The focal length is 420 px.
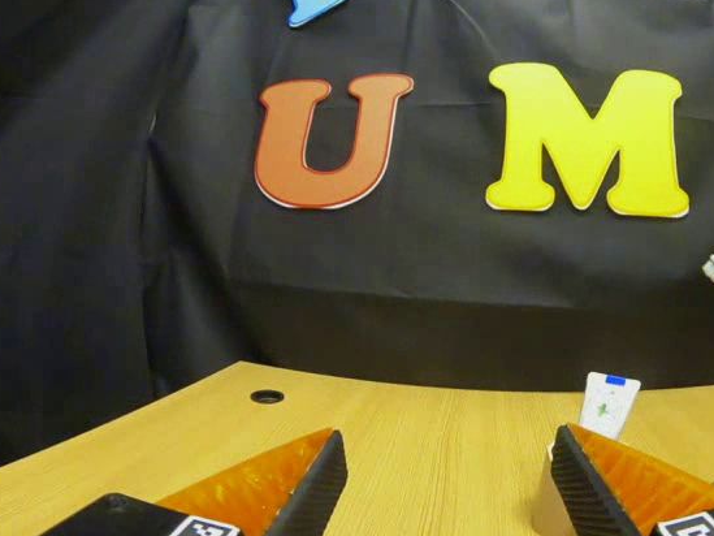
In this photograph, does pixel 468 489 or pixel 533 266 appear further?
pixel 533 266

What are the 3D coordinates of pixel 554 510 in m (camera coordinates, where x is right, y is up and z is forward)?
(0.143, -0.224, 0.251)

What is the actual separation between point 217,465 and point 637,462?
0.428m

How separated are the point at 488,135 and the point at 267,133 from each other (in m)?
0.406

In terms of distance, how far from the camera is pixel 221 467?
392 mm

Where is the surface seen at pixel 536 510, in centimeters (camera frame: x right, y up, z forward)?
(14.2, -24.5, 28.2)

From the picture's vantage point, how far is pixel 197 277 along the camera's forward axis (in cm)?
77.8

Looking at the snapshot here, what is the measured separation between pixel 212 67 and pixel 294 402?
0.745 meters

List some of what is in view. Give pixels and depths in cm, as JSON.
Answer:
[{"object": "toothpaste", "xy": [610, 403], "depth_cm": 27.2}, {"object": "cup", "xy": [553, 509], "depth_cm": 25.3}]

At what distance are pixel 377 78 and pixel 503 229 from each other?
39.0 cm

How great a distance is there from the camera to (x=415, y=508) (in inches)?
13.03

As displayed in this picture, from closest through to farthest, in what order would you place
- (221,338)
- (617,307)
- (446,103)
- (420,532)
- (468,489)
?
1. (420,532)
2. (468,489)
3. (617,307)
4. (446,103)
5. (221,338)

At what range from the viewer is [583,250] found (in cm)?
56.6

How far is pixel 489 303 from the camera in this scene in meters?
0.615

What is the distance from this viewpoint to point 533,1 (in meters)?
0.593

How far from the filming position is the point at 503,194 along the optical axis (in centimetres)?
61.1

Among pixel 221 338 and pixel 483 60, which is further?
pixel 221 338

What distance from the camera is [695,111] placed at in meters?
0.490
